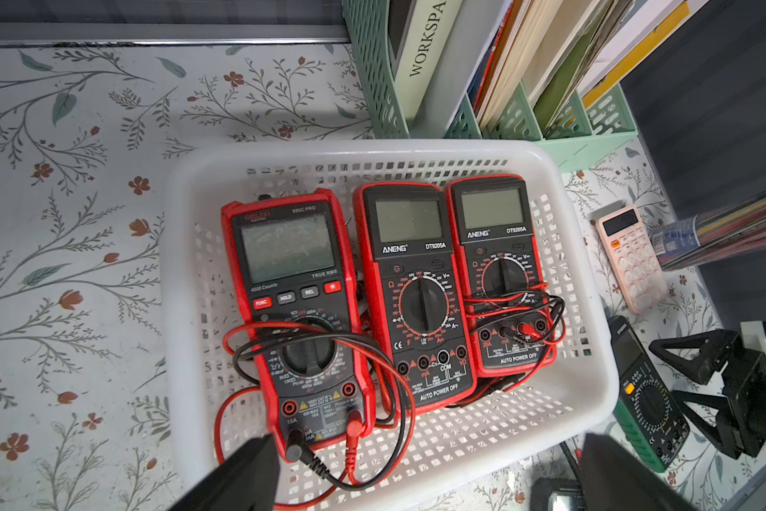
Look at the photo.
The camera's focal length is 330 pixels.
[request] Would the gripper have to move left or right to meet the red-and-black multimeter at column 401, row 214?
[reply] Left
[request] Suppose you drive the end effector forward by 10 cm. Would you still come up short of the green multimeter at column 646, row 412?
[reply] Yes
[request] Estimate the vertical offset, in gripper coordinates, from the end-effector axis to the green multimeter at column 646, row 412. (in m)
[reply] Down by 0.239 m
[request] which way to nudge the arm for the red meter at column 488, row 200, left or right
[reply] Right
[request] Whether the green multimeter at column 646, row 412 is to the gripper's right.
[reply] Yes
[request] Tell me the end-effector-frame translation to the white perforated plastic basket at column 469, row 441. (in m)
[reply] Right by 0.037 m, down by 0.157 m, forward by 0.121 m
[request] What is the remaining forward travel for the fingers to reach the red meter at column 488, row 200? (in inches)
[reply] 10.2 in
